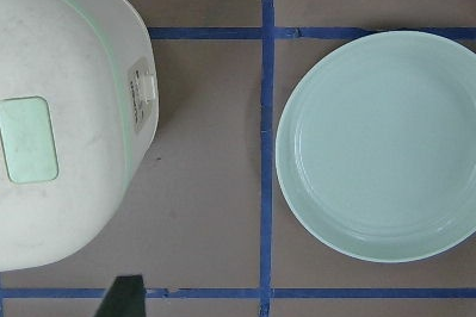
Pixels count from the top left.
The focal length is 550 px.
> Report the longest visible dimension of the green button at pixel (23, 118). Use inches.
About 1.8 inches.
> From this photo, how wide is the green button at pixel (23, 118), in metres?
0.026 metres or so.
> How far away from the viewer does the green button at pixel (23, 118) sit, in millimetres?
Close to 280 millimetres.
